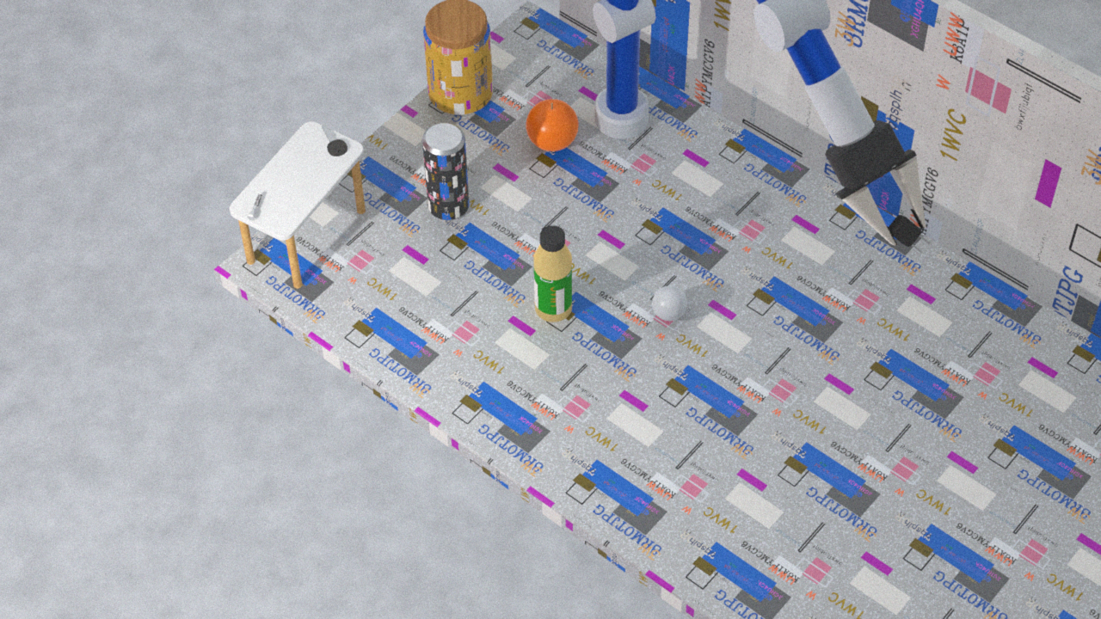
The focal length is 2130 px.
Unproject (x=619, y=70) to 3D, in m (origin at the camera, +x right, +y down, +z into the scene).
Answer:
(0.088, -0.303, 2.701)

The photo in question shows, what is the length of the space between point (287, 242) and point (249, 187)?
87 millimetres

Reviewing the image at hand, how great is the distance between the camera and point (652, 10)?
2.633 m

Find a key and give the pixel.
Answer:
(335, 144)

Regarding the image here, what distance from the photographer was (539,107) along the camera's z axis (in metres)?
2.741

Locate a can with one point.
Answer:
(445, 171)

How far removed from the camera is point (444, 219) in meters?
2.701

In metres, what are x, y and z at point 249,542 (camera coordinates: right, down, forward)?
(-0.461, 0.357, 3.264)

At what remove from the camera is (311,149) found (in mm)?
2631

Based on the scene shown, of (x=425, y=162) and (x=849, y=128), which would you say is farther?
(x=425, y=162)

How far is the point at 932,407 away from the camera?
2.529 metres

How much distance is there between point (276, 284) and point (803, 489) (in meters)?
0.702

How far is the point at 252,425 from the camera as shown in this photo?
11.133ft

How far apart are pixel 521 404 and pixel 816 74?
0.581 meters

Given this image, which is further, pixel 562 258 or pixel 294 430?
pixel 294 430

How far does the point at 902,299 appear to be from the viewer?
262.5 cm

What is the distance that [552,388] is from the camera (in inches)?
100.42

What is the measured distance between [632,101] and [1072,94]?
0.574 meters

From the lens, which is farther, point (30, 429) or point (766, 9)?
point (30, 429)
